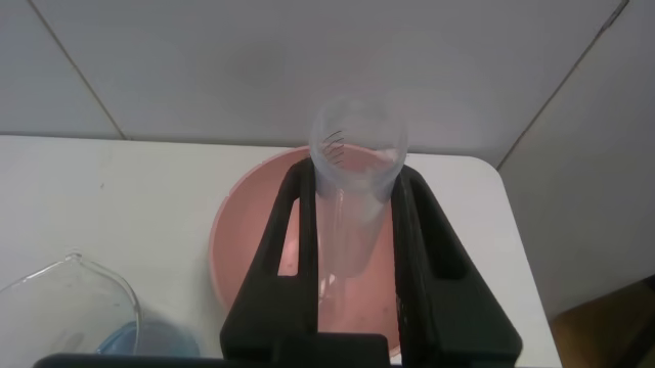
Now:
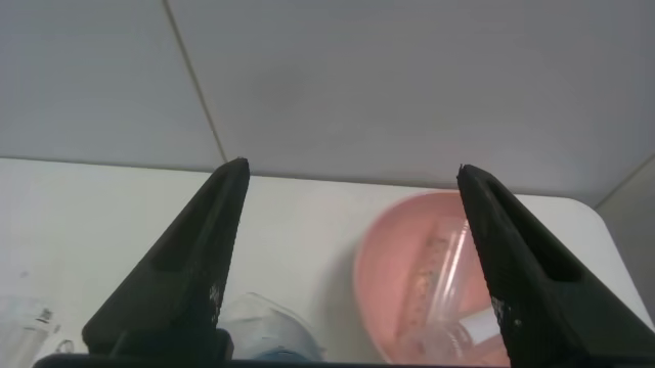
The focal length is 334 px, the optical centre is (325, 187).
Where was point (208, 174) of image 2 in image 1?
[97, 141]
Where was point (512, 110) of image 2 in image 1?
[398, 59]
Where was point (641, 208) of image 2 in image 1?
[540, 163]
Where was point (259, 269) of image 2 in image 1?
[141, 238]
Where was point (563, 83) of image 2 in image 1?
[443, 26]
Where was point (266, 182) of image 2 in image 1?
[161, 148]
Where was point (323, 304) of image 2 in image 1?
[207, 271]
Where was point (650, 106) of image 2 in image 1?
[531, 53]
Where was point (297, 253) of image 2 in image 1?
[185, 220]
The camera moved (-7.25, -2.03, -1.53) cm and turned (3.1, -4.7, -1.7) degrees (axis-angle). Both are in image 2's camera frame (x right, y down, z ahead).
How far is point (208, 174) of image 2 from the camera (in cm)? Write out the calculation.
Same point in image 1: (97, 141)
Lens distortion: small
With the camera's turn undone = (97, 141) rotated by (-3.1, 4.7, 1.7) degrees = (137, 155)
Parallax in x = 137 − 208 = -71 px
Pixels from centre = 137 − 325 = -188 px
Depth = (focal length × move right − pixels from centre × move ahead) / parallax = (334 × (-7.25) − (-188) × (-1.53)) / (-71) = (-2421.5 − 287.64) / (-71) = -2709.14 / (-71) = 38.2 cm
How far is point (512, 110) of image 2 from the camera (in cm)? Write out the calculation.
Same point in image 1: (398, 59)
Lens distortion: small
With the camera's turn undone = (398, 59) rotated by (-3.1, 4.7, 1.7) degrees = (429, 79)
Parallax in x = 429 − 512 = -83 px
Pixels from centre = 429 − 325 = 104 px
Depth = (focal length × move right − pixels from centre × move ahead) / parallax = (334 × (-7.25) − 104 × (-1.53)) / (-83) = (-2421.5 − (-159.12)) / (-83) = -2262.38 / (-83) = 27.3 cm
